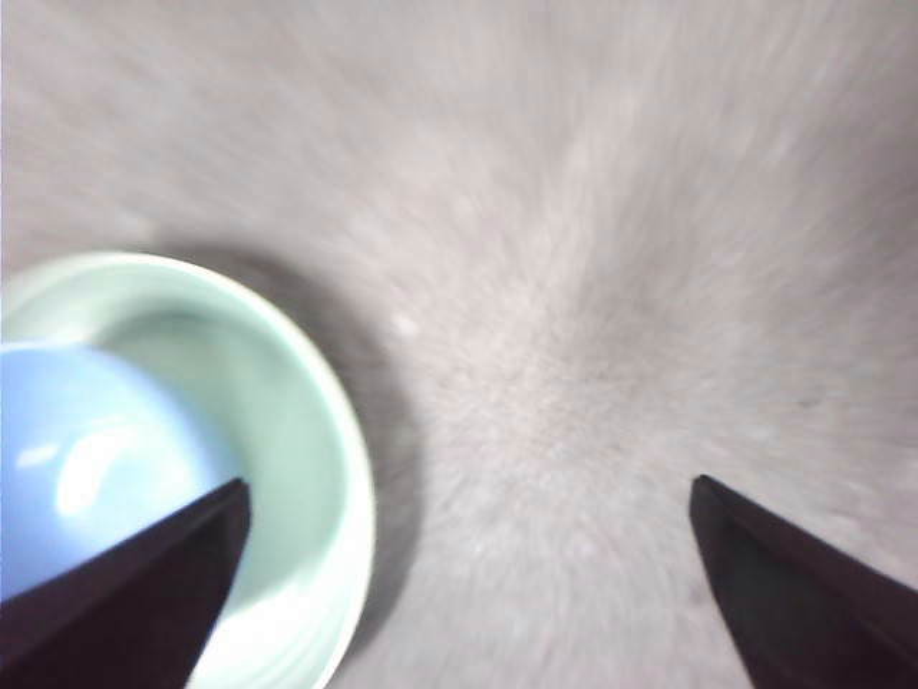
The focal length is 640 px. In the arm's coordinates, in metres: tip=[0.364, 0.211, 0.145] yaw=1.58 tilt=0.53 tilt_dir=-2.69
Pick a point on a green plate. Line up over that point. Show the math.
Green plate: at (309, 429)
Spot straight below the gripper: (548, 458)
Offset right in the image ≈ -0.087 m
Offset up in the image ≈ 0.009 m
Image right, in the arm's axes = (cos(yaw), sin(yaw)) = (cos(1.58), sin(1.58)) = (-0.009, 1.000)
Image up, in the arm's axes = (-sin(yaw), cos(yaw)) = (-1.000, -0.009)
Move = offset right × image right + offset up × image up = -0.087 × (-0.009, 1.000) + 0.009 × (-1.000, -0.009) = (-0.008, -0.087) m
Target = tip + move = (0.364, 0.211) + (-0.008, -0.087) = (0.356, 0.124) m
Length of the move = √((-0.008)² + (-0.087)²) = 0.087 m
Lined up to begin with (within 0.02 m)? 0.087 ≥ 0.02, so no
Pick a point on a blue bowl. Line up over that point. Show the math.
Blue bowl: at (79, 460)
Spot straight below the gripper: (548, 458)
Offset right in the image ≈ -0.179 m
Offset up in the image ≈ -0.004 m
Image right, in the arm's axes = (cos(yaw), sin(yaw)) = (cos(1.58), sin(1.58)) = (-0.009, 1.000)
Image up, in the arm's axes = (-sin(yaw), cos(yaw)) = (-1.000, -0.009)
Move = offset right × image right + offset up × image up = -0.179 × (-0.009, 1.000) + (-0.004) × (-1.000, -0.009) = (0.006, -0.179) m
Target = tip + move = (0.364, 0.211) + (0.006, -0.179) = (0.370, 0.032) m
Length of the move = √(0.006² + (-0.179)²) = 0.179 m
Lined up to begin with (within 0.02 m)? 0.179 ≥ 0.02, so no
